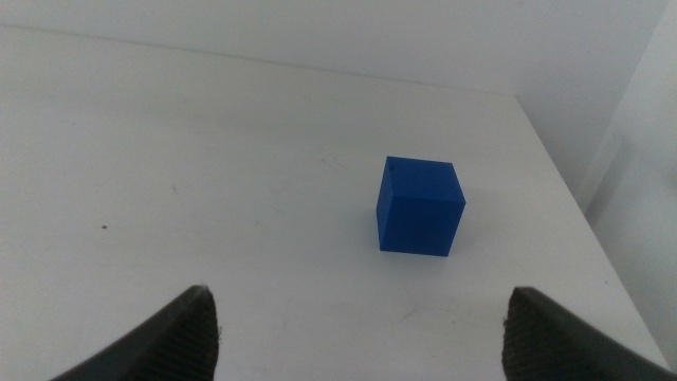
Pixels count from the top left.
- Does the blue cube lie left or right of the jaws? Use a full sentence.
- For alignment with the blue cube, the direction of travel is right.
- What's the depth to the blue cube in m? Use a full sentence.
- The camera's distance to the blue cube comes out to 0.330 meters.
